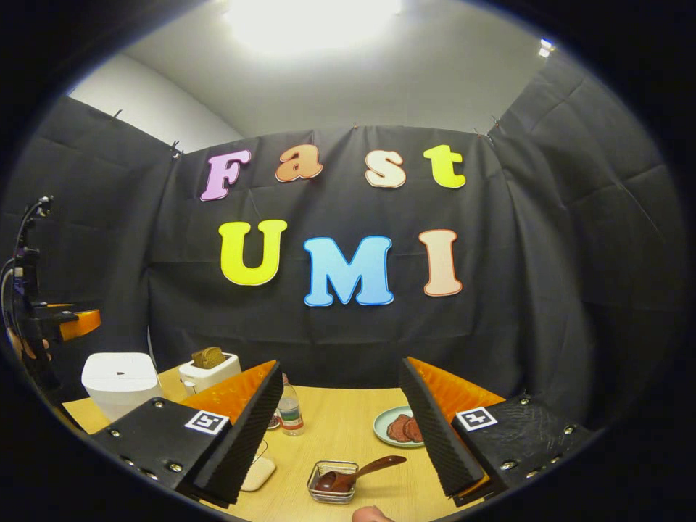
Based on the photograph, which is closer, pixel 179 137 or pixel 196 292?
pixel 196 292

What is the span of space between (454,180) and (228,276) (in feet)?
3.75

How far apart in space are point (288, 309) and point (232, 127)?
2.75 m

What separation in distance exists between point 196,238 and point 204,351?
2.220 ft

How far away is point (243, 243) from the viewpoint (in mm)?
953

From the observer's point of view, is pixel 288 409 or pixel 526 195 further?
pixel 526 195

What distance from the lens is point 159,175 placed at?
0.98m

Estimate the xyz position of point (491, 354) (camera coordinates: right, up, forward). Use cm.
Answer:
(57.9, -41.9, 72.8)

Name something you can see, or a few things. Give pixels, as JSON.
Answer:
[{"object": "chopstick holder", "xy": [332, 496]}, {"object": "wooden spoon", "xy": [359, 473]}]

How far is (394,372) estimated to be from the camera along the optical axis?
798mm

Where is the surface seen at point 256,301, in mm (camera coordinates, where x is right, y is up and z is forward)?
(-383, -191, 912)

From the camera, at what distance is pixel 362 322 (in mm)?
859

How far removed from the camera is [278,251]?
0.94 metres

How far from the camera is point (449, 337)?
2.624ft

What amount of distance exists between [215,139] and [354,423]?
3.00 meters

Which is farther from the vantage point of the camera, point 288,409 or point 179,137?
point 179,137

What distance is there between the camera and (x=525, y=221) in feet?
2.49

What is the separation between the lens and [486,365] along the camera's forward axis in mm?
722
